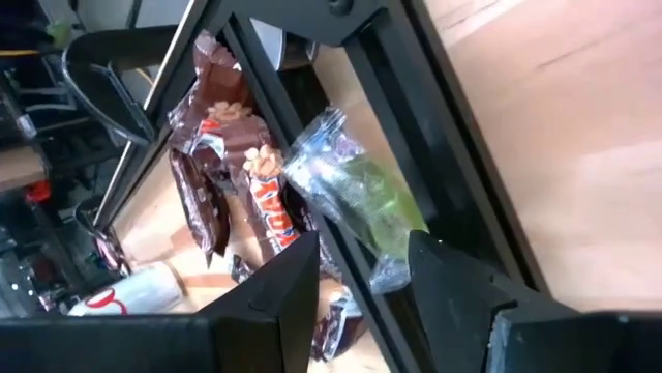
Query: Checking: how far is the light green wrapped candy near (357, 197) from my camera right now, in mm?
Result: 126
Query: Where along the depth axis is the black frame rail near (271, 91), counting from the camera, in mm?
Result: 135
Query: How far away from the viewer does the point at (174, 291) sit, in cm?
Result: 43.9
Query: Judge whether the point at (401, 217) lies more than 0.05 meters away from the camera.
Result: Yes
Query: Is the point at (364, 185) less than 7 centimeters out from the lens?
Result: No
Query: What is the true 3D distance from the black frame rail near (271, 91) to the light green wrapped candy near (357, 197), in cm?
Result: 5.5
